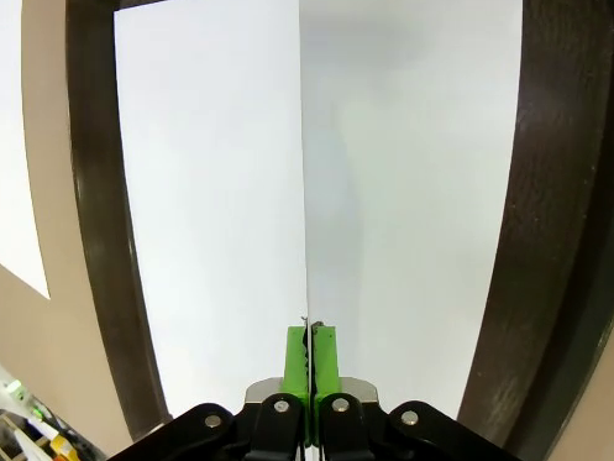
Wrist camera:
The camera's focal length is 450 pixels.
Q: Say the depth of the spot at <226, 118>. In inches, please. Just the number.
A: 8.3
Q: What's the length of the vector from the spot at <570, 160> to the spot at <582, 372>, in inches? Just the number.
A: 3.4
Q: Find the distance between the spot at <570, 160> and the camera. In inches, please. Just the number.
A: 5.8
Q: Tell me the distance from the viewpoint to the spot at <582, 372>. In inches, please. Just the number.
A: 6.0
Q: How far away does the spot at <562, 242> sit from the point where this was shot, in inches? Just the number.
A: 6.2
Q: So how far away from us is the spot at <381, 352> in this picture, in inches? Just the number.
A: 8.5
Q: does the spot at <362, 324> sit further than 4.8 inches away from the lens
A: Yes.
